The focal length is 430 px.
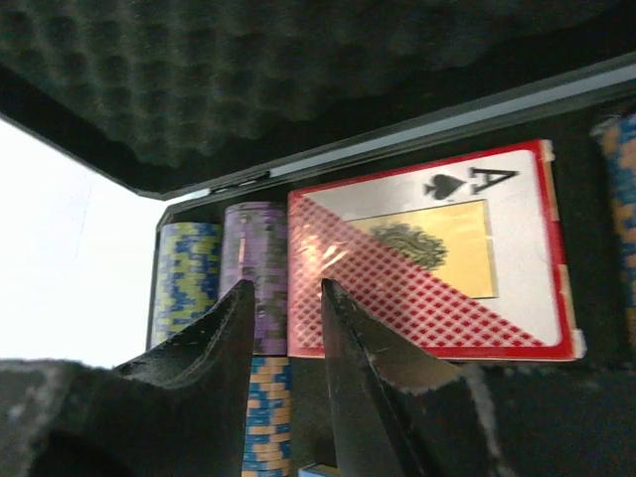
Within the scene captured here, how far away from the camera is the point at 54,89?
7.83 inches

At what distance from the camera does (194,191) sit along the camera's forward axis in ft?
0.772

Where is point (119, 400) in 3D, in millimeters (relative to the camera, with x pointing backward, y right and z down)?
(-37, -18, 15)

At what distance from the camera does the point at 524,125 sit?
0.474 ft

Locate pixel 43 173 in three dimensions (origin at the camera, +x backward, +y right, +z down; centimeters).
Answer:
(-44.2, -29.8, -7.1)

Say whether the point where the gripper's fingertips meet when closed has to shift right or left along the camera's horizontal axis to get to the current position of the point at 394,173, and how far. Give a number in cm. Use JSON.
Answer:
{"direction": "right", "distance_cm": 3.8}

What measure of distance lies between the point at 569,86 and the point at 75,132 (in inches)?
8.64

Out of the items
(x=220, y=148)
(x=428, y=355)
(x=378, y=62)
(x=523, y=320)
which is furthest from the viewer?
(x=220, y=148)

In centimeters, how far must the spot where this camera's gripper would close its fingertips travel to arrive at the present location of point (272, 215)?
5.0

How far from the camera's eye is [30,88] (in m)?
0.197

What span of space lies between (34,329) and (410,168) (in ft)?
1.534

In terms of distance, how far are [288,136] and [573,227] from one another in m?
0.119

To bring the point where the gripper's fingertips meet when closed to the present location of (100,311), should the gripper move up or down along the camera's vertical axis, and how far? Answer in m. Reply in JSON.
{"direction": "down", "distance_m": 0.049}

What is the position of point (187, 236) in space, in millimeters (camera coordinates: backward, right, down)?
(-218, -68, -1)

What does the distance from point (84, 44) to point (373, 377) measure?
0.183 metres

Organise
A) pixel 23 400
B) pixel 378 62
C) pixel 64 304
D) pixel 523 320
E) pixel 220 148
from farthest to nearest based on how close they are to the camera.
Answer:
pixel 64 304
pixel 220 148
pixel 378 62
pixel 523 320
pixel 23 400

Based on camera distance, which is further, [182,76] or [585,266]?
[182,76]

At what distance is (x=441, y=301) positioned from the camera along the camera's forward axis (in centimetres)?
13.8

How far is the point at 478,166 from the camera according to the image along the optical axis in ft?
0.462

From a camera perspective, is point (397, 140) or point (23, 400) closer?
point (23, 400)

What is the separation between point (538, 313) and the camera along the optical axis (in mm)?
124

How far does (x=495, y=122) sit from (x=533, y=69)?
0.019 metres

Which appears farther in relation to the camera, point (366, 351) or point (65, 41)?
point (65, 41)

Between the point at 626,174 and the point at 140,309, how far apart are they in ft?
1.066

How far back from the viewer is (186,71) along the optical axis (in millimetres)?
180

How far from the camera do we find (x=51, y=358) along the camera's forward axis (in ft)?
1.364

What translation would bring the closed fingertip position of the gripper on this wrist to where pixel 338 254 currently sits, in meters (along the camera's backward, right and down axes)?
(-0.010, 0.018, -0.012)
